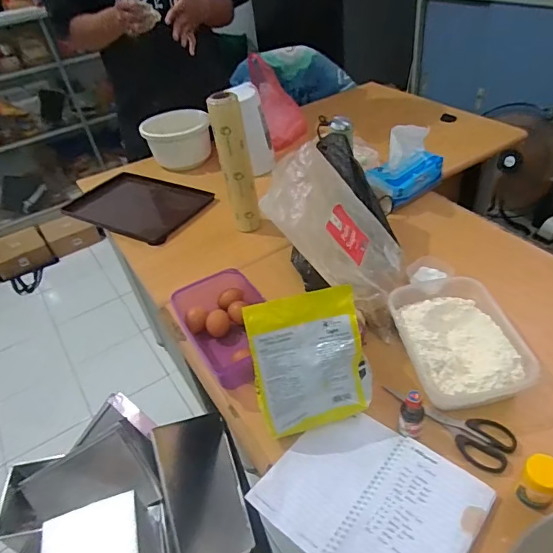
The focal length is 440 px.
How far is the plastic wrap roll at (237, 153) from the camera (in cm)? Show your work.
Opposite edges: (220, 92), (250, 232)
True span ≈ 32.9 cm
Span in pixels = √((250 - 220)² + (232 - 92)²) = 143 px
Depth = focal length · true span / span in pixels = 440 · 32.9 / 143 = 101.2 cm
